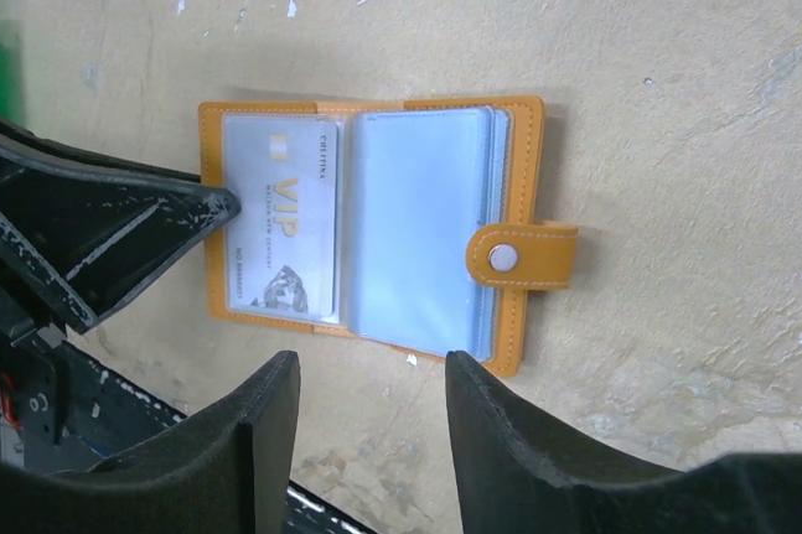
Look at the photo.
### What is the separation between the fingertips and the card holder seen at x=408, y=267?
76 millimeters

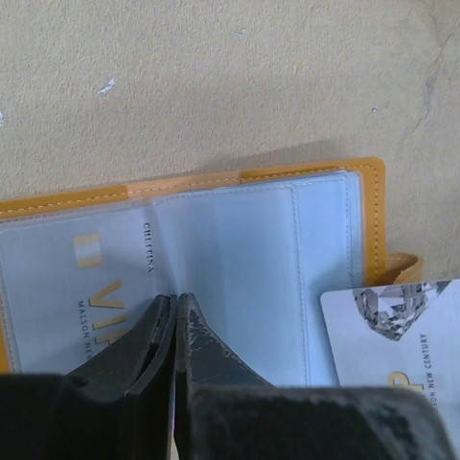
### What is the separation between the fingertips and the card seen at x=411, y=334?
84 millimeters

